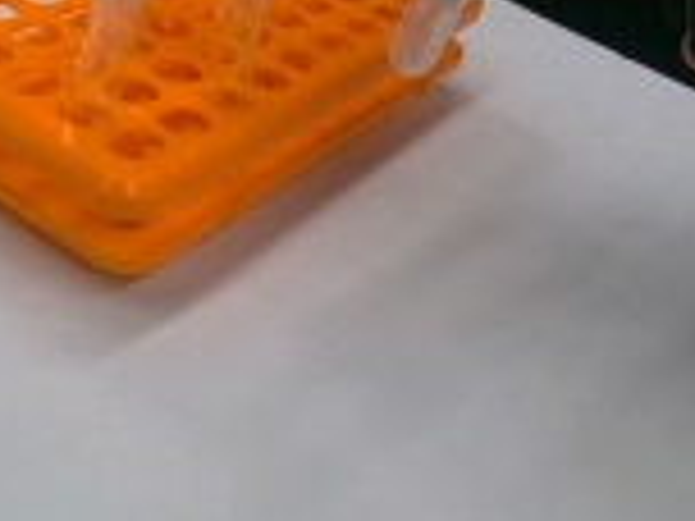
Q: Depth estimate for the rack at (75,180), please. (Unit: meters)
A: Approx. 0.290 m.
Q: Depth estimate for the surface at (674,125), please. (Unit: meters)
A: Approx. 0.493 m.
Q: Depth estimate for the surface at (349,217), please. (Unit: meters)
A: Approx. 0.377 m.
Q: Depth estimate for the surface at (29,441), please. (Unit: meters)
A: Approx. 0.265 m.
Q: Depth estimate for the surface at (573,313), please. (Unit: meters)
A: Approx. 0.363 m.
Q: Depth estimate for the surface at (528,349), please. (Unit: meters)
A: Approx. 0.341 m.
